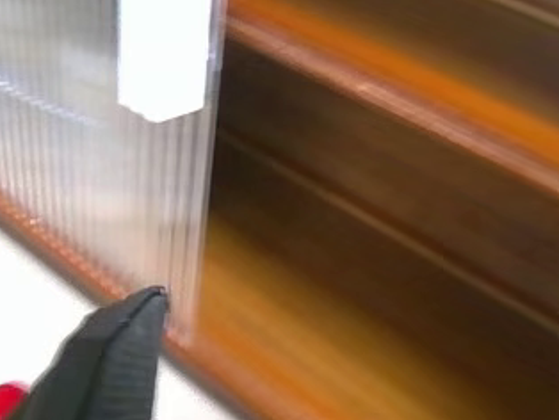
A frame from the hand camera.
**Say whether pixel x=130, y=127 is located less than 0.5 m from the camera that shot this. (Y/N)**
Y

**I want to know how far pixel x=291, y=301 is from pixel x=70, y=20. Answer in metres. Number only.**
0.170

**How much further from the camera does pixel x=461, y=260 appear to be than pixel x=157, y=221 (metres)? Number only.**
0.106

**Can you tell how far pixel x=289, y=390 is from the camera (metres)? Number only.**
0.307

**Compare pixel x=70, y=20 with pixel x=291, y=301: which one is closer to the camera?**
pixel x=70, y=20

**Depth reading at pixel x=107, y=271 (metres)? Number only.**
0.330

